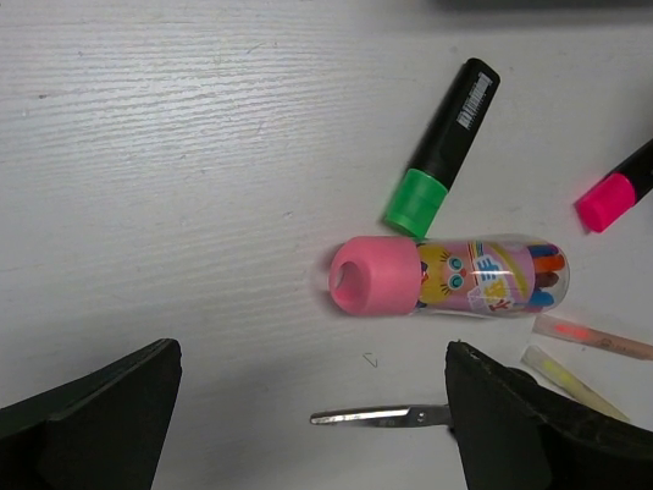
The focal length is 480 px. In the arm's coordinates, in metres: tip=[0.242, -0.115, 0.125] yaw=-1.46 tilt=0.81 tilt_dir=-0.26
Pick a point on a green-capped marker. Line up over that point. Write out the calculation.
Green-capped marker: pixel (441, 153)
Where the gripper would land: (243, 300)
Error right in the picture ≈ 0.107 m
Error up in the picture ≈ 0.080 m
Picture right, in the arm's axes = (cos(yaw), sin(yaw)) = (cos(-1.46), sin(-1.46)) = (0.111, -0.994)
Picture up, in the arm's axes = (-sin(yaw), cos(yaw)) = (0.994, 0.111)
Move = error right × picture right + error up × picture up = 0.107 × (0.111, -0.994) + 0.080 × (0.994, 0.111) = (0.091, -0.097) m
New position = tip + move = (0.242, -0.115) + (0.091, -0.097) = (0.333, -0.212) m
Distance to move = √(0.091² + (-0.097)²) = 0.133 m
Lined up already (within 0.02 m)? 0.133 ≥ 0.02, so no
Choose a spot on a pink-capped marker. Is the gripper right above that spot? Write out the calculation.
Pink-capped marker: pixel (601, 207)
Where the gripper would land: (243, 300)
Error right in the picture ≈ 0.227 m
Error up in the picture ≈ 0.052 m
Picture right, in the arm's axes = (cos(yaw), sin(yaw)) = (cos(-1.46), sin(-1.46)) = (0.111, -0.994)
Picture up, in the arm's axes = (-sin(yaw), cos(yaw)) = (0.994, 0.111)
Move = error right × picture right + error up × picture up = 0.227 × (0.111, -0.994) + 0.052 × (0.994, 0.111) = (0.077, -0.220) m
New position = tip + move = (0.242, -0.115) + (0.077, -0.220) = (0.319, -0.335) m
Distance to move = √(0.077² + (-0.220)²) = 0.233 m
Lined up (within 0.02 m)? 0.233 ≥ 0.02, so no
